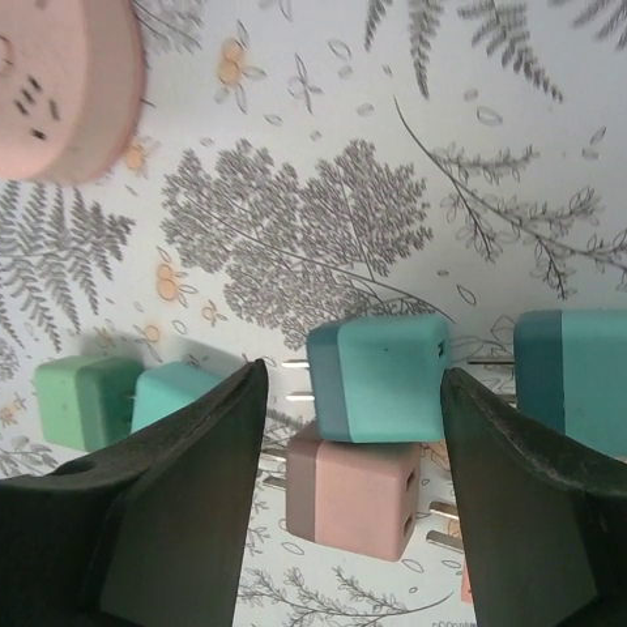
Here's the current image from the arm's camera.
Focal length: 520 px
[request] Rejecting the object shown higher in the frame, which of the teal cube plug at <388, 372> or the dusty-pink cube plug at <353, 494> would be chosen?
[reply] the dusty-pink cube plug
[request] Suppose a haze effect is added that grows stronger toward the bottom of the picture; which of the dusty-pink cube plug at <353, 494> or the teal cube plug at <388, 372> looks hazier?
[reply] the dusty-pink cube plug
